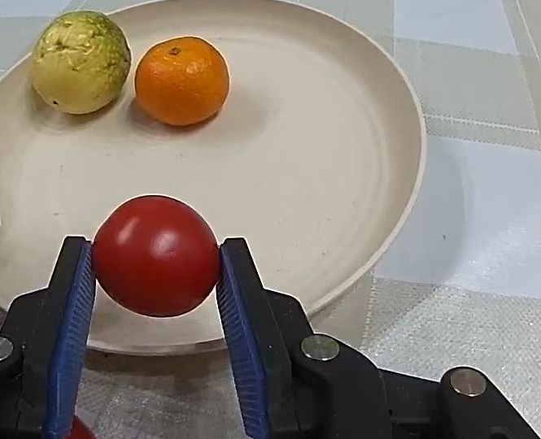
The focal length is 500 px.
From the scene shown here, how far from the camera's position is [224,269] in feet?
0.381

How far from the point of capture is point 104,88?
0.219m

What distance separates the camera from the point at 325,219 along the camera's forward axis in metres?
0.193

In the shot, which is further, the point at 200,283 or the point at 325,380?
the point at 200,283

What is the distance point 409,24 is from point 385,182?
0.134 meters

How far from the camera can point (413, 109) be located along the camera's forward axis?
193 mm

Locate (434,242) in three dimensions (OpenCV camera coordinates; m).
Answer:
(0.065, 0.011, 0.190)

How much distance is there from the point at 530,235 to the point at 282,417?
0.516ft

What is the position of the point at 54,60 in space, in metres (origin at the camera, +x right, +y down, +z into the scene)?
(-0.098, -0.072, 0.204)

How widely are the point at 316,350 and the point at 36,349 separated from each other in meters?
0.048

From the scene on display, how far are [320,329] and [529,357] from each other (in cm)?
7.9

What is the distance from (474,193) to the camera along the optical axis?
0.667 ft

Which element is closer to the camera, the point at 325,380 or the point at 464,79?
the point at 325,380

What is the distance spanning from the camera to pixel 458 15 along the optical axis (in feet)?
0.925

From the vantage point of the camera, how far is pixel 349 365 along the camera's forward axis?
82 millimetres

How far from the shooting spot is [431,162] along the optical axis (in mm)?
215

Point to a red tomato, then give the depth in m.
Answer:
(155, 257), 0.112 m

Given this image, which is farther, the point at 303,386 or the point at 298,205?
the point at 298,205
